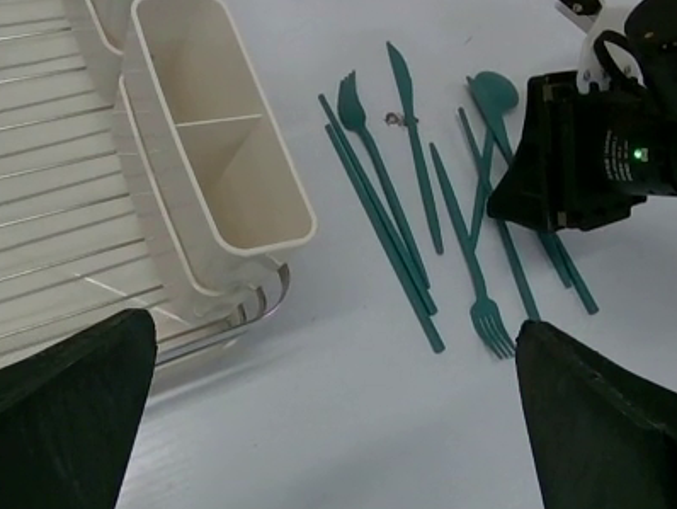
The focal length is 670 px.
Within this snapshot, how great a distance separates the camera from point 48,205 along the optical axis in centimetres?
41.7

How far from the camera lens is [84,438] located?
11.6cm

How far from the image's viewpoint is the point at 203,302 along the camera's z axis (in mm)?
309

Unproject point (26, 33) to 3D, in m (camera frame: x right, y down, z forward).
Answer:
(-0.210, -0.149, 0.452)

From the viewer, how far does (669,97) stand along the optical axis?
0.31 meters

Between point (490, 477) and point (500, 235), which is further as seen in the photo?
point (500, 235)

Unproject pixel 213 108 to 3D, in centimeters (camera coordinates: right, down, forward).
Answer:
(-6.1, -7.1, 32.7)

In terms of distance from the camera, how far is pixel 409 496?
0.43m

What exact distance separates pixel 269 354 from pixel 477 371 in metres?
0.15

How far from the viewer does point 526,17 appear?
2.002ft

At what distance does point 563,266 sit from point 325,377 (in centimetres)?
21.4

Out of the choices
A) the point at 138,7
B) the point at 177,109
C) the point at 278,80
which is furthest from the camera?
the point at 278,80

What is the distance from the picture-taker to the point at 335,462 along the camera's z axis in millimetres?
422

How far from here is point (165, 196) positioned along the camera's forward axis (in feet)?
0.97

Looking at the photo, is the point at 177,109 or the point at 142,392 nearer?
the point at 142,392

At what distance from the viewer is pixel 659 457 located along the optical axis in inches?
3.06

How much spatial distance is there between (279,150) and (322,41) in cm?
27.8

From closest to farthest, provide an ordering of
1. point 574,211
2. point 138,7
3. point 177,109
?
point 138,7 < point 177,109 < point 574,211

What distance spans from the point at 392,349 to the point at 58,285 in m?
0.22

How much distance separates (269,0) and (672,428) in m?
0.52

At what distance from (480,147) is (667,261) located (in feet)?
0.61

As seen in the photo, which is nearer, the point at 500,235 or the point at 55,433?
the point at 55,433

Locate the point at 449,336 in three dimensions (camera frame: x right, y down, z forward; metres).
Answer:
(0.080, 0.058, 0.475)
